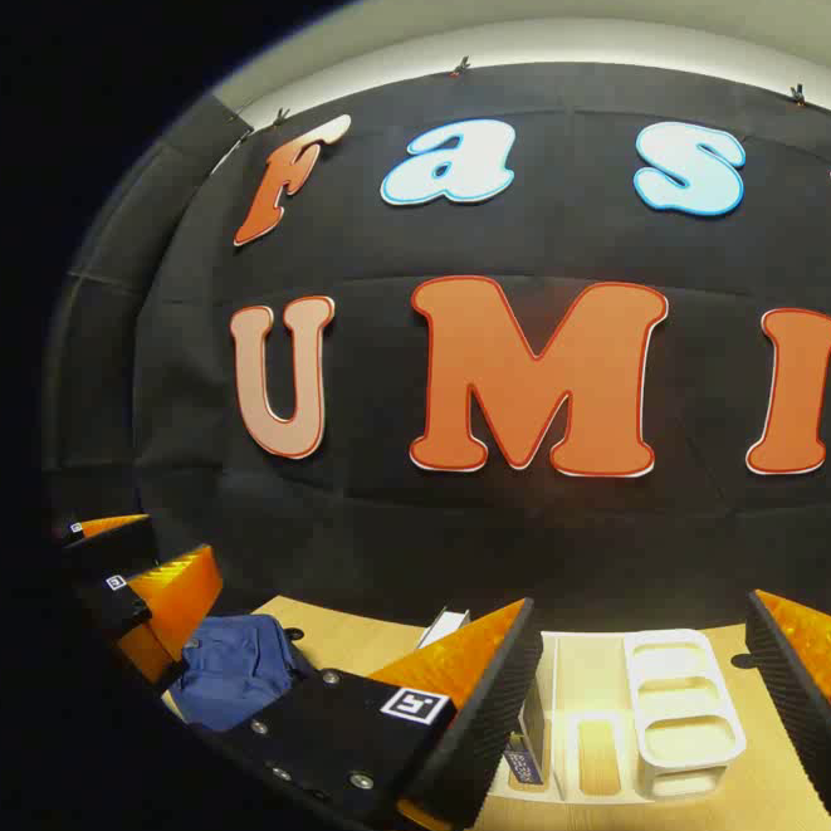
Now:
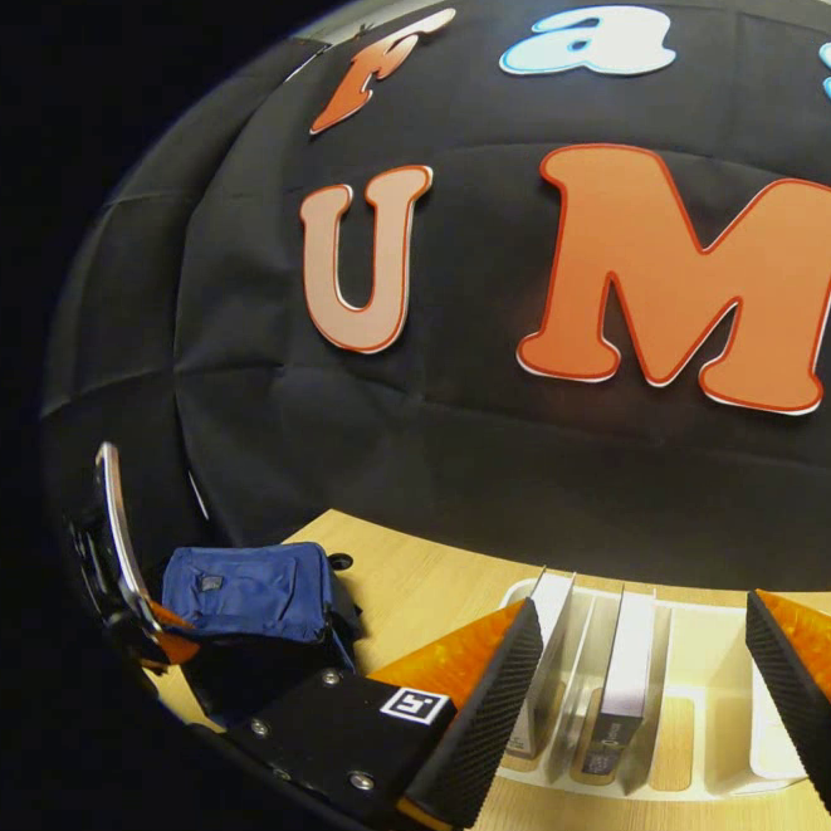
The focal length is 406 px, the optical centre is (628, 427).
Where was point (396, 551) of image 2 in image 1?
[338, 627]
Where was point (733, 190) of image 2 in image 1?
[556, 300]
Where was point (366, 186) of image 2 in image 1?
[283, 311]
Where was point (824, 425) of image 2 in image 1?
[665, 480]
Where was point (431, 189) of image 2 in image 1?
[334, 318]
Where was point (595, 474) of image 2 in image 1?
[487, 546]
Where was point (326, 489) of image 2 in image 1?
[273, 578]
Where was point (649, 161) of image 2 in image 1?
[489, 287]
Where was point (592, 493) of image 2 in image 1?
[489, 562]
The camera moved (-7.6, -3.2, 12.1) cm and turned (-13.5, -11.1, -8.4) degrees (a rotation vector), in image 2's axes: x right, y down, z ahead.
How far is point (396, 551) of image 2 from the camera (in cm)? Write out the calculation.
Match in image 1: (338, 627)
Lens distortion: too large to triangulate
Depth by eye ≈ 61.9 cm
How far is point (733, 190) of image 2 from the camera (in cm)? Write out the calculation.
Match in image 1: (556, 300)
Lens distortion: too large to triangulate
Depth by eye ≈ 35.1 cm
